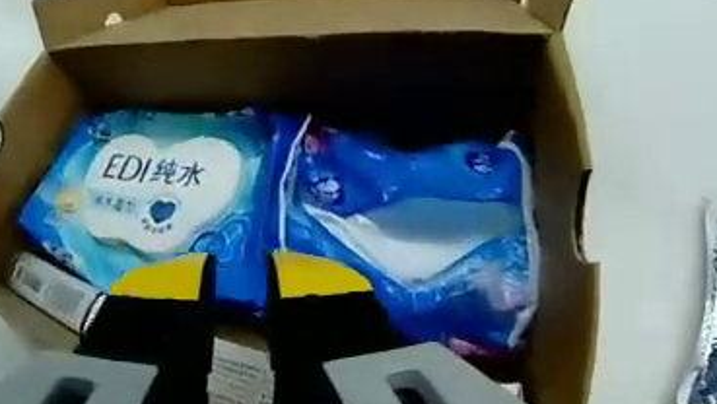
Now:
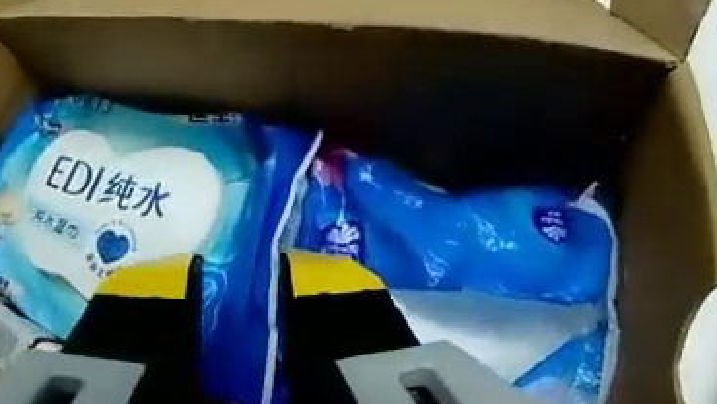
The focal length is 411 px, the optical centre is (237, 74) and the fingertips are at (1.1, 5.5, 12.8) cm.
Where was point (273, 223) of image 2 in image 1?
[278, 180]
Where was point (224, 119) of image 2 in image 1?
[241, 113]
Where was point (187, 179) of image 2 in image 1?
[216, 158]
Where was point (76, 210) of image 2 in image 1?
[131, 190]
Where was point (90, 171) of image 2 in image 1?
[140, 162]
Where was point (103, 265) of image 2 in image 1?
[156, 224]
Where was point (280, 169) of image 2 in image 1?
[281, 145]
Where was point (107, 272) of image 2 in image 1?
[159, 230]
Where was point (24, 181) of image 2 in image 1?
[82, 177]
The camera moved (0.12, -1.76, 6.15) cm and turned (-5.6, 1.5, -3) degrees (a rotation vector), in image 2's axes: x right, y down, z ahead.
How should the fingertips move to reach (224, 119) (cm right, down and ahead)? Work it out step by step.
Match in image 1: (241, 113)
Lens distortion: small
With the camera's turn undone = (241, 113) rotated by (5.6, -1.5, 3) degrees = (229, 73)
Disparity in y = 73 - 119 = -46 px
Pixels from centre = 73 - 74 = -1 px
Depth = (focal length * move down - pixels from centre * move ahead) / disparity = (411 * (-1.76) - (-1) * 6.15) / (-46) = (-723.36 - (-6.15)) / (-46) = -717.21 / (-46) = 15.6 cm
Right of the camera = (x - centre x) * depth / focal length = (224 - 237) * 15.6 / 411 = -0.5 cm
Down from the camera = (y - centre y) * depth / focal length = (119 - 74) * 15.6 / 411 = 1.7 cm
Offset = (right, down, depth) - fingertips = (-0.5, 1.7, 15.6) - (1.1, 5.5, 12.8) = (-1.6, -3.8, 2.8) cm
Is that point where the fingertips would close? no
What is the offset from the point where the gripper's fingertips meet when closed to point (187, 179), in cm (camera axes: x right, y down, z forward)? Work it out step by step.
Match in image 1: (216, 158)
Lens distortion: small
With the camera's turn undone = (216, 158) rotated by (5.6, -1.5, 3) degrees = (202, 116)
Disparity in y = 116 - 179 = -63 px
Pixels from centre = 116 - 74 = 42 px
Depth = (focal length * move down - pixels from centre * move ahead) / disparity = (411 * (-1.76) - 42 * 6.15) / (-63) = (-723.36 - 258.3) / (-63) = -981.66 / (-63) = 15.6 cm
Right of the camera = (x - centre x) * depth / focal length = (187 - 237) * 15.6 / 411 = -1.9 cm
Down from the camera = (y - centre y) * depth / focal length = (179 - 74) * 15.6 / 411 = 4.0 cm
Offset = (right, down, depth) - fingertips = (-1.9, 4.0, 15.6) - (1.1, 5.5, 12.8) = (-3.0, -1.5, 2.8) cm
Is that point where the fingertips would close? no
